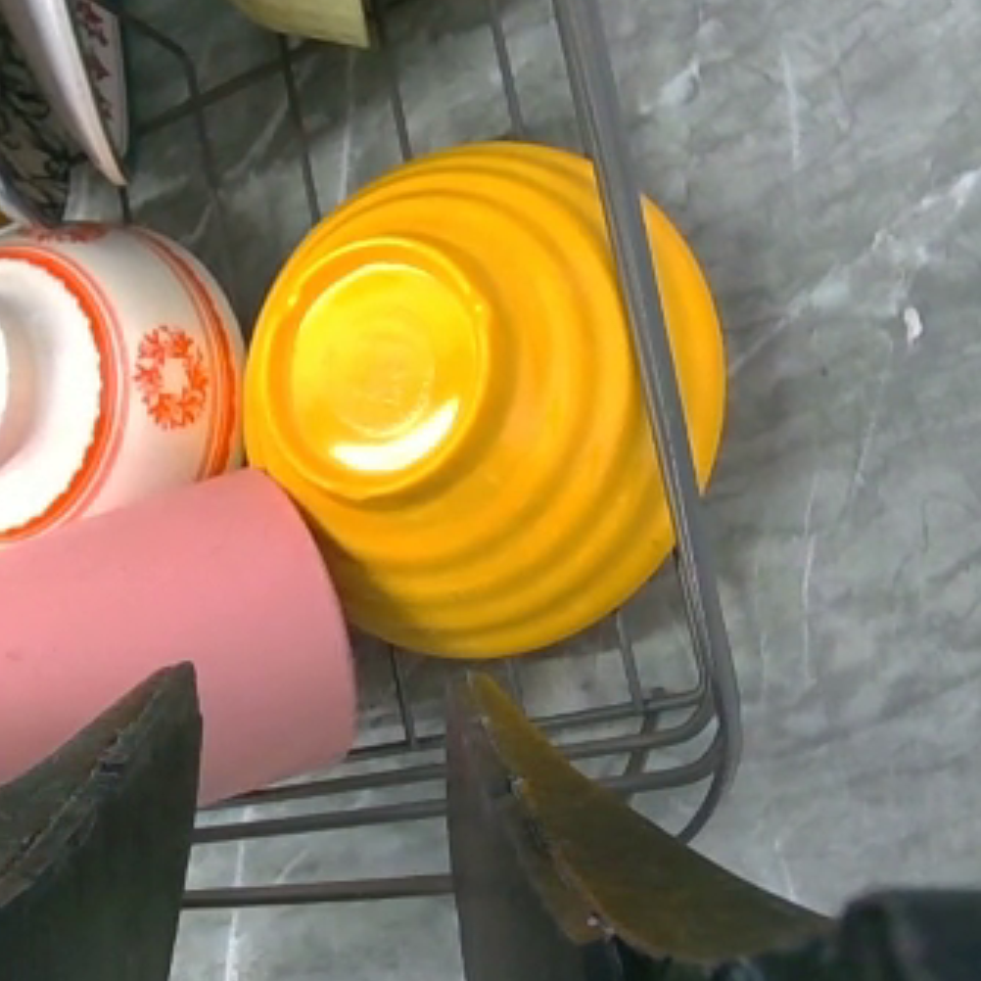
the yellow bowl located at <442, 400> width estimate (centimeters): 9
